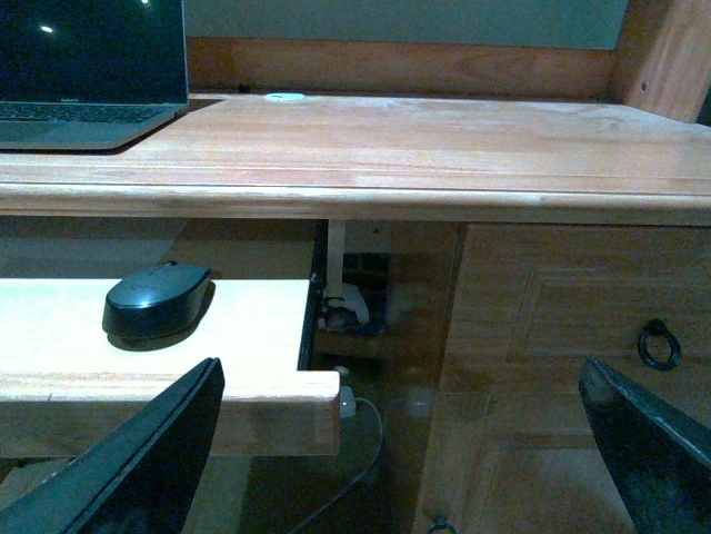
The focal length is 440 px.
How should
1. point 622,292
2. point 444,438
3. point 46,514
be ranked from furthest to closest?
point 444,438, point 622,292, point 46,514

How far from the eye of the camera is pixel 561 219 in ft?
1.109

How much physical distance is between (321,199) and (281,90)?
505mm

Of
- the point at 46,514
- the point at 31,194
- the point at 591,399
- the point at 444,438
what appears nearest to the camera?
the point at 46,514

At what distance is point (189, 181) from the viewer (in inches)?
12.98

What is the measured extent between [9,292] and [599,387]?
1.307ft

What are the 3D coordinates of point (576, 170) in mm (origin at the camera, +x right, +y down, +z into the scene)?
(194, -90, 388)

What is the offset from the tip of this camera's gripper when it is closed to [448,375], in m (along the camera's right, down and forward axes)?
(0.083, 0.079, 0.336)

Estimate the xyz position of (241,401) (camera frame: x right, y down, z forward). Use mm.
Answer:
(-58, 65, 224)

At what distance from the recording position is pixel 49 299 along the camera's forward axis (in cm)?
32.8

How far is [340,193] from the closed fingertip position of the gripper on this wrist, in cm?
24.0

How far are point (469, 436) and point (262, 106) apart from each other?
49.0 centimetres

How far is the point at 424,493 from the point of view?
552 millimetres

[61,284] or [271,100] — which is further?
[271,100]

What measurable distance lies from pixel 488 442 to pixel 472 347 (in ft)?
0.500

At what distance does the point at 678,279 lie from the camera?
15.00 inches

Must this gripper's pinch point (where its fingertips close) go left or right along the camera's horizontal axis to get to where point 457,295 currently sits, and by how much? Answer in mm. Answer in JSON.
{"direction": "right", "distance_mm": 79}

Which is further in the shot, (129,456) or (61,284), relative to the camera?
(61,284)

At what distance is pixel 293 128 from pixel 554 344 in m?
0.354

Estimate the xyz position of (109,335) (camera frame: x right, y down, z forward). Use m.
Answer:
(-0.165, 0.042, 0.294)

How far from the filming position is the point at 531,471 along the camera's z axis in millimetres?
535

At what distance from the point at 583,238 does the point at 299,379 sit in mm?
259

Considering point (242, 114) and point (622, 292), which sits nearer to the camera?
point (622, 292)

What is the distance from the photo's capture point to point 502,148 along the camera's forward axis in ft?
1.455

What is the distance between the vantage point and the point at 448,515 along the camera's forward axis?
1.899ft

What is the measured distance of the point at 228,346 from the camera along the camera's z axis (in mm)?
288

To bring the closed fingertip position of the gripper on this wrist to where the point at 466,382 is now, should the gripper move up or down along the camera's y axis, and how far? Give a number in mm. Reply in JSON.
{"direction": "down", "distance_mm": 88}
